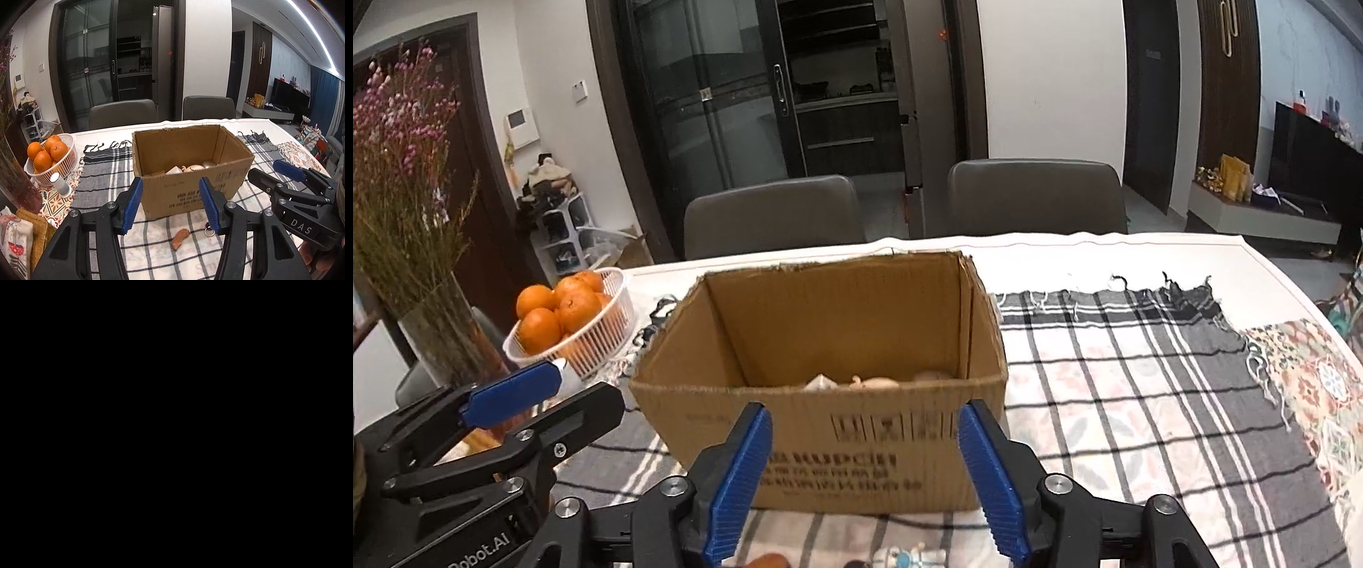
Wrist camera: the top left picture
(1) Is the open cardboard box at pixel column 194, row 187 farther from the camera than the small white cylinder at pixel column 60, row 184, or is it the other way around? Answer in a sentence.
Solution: In this photo, of the open cardboard box at pixel column 194, row 187 and the small white cylinder at pixel column 60, row 184, the more distant one is the small white cylinder.
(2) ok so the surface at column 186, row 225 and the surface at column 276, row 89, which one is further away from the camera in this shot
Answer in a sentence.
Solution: Measured from the camera, the farther of the surface at column 186, row 225 and the surface at column 276, row 89 is the surface at column 276, row 89.
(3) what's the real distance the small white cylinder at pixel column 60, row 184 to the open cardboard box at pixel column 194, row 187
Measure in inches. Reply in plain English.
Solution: Straight-line distance, the small white cylinder at pixel column 60, row 184 to the open cardboard box at pixel column 194, row 187: 14.1 in.
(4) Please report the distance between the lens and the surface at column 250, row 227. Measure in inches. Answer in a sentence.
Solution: The camera depth at the surface at column 250, row 227 is 2.3 in.
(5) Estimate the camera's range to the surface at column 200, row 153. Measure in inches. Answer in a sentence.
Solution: The surface at column 200, row 153 sits 15.0 in from the camera.
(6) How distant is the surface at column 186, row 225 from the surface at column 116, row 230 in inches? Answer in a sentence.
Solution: The Euclidean distance from the surface at column 116, row 230 to the surface at column 186, row 225 measures 9.9 in.
